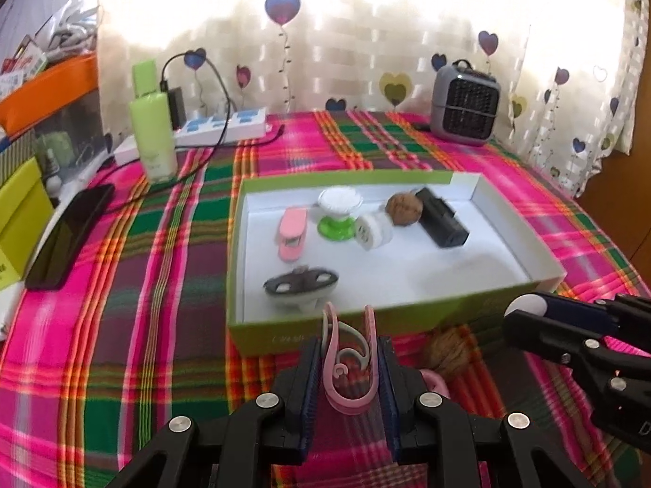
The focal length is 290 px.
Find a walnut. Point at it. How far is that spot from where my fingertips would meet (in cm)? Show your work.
Where the fingertips would meet: pixel (346, 346), depth ≈ 13.1 cm
Walnut: pixel (403, 206), depth ≈ 23.5 cm
Forward = object depth − fingertip depth = 23.5 − 13.1 = 10.4 cm
Right of the fingertips ≈ 4.8 cm
Down from the fingertips ≈ -8.8 cm
Distance = √(forward² + right² + down²) = √(10.4² + 4.8² + (-8.8)²) = 14.4 cm
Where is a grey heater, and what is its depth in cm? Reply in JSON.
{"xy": [465, 94], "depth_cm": 36.2}
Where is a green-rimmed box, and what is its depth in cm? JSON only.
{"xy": [418, 287], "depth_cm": 20.7}
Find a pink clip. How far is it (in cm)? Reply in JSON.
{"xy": [293, 225], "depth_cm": 20.5}
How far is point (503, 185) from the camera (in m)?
0.339
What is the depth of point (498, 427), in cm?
6.7
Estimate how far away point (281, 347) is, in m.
0.156
